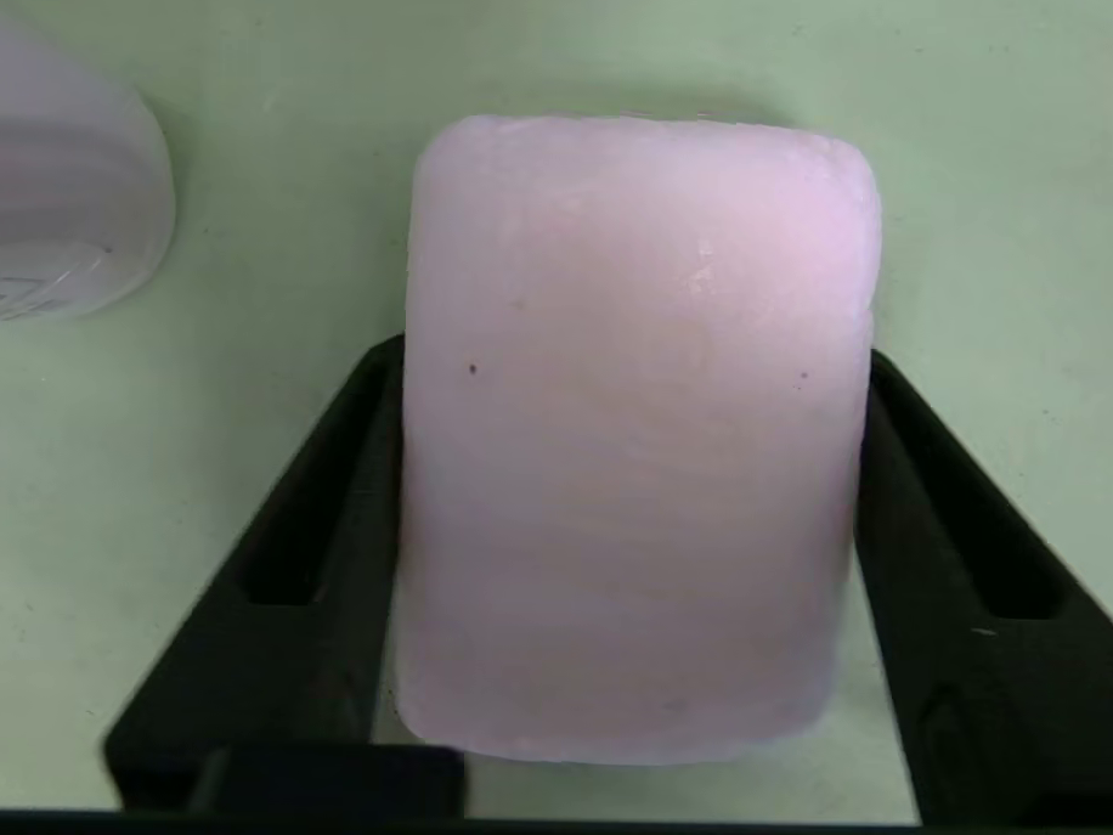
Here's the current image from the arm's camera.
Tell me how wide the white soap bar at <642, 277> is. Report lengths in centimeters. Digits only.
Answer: 6.1
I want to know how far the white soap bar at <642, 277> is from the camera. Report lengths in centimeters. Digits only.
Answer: 10.1
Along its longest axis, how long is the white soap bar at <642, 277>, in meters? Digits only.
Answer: 0.086
